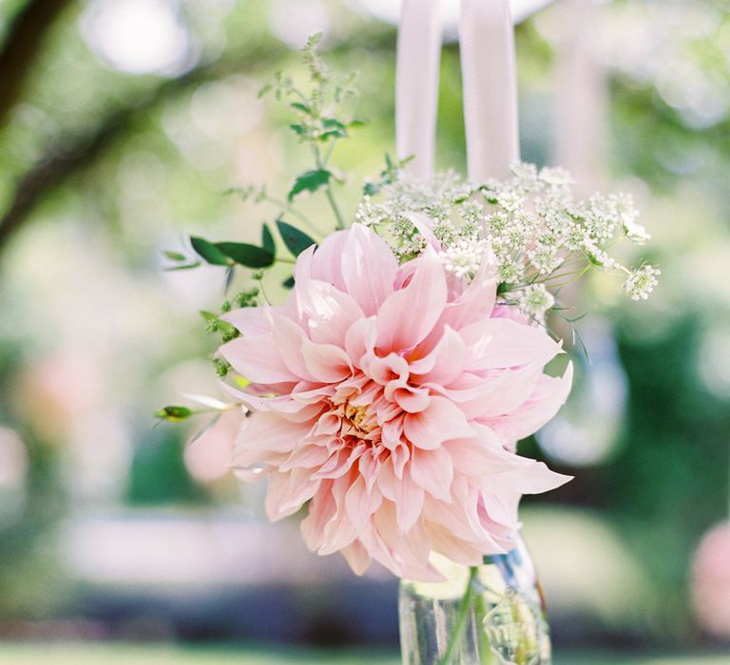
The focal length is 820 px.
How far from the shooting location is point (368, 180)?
0.63 metres

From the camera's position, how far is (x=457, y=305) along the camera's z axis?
53cm

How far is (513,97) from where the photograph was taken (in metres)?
0.66

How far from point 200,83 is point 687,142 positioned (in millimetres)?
1658

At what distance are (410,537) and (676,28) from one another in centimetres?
237

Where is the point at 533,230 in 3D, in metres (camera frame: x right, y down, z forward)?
(0.11, -0.07, 0.56)

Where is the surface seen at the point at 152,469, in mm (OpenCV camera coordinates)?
(-1309, 847, 5082)

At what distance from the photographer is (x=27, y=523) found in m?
3.84

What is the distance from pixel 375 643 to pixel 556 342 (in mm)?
3611

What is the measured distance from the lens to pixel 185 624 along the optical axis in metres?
4.02

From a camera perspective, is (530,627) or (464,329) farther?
(530,627)

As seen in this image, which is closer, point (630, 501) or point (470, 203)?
point (470, 203)

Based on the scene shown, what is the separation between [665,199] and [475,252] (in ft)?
9.85

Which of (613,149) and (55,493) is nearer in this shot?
(613,149)

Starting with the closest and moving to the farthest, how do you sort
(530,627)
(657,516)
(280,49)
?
(530,627), (280,49), (657,516)

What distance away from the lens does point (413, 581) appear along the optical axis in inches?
25.5

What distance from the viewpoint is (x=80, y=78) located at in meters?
2.95

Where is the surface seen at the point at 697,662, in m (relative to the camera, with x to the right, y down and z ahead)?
(1.35, 1.34, 3.36)

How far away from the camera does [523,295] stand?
1.85 feet

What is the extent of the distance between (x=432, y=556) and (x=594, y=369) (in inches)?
68.2

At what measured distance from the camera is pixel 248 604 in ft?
13.2

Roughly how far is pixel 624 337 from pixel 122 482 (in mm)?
3196

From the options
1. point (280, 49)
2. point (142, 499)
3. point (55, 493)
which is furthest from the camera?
point (142, 499)
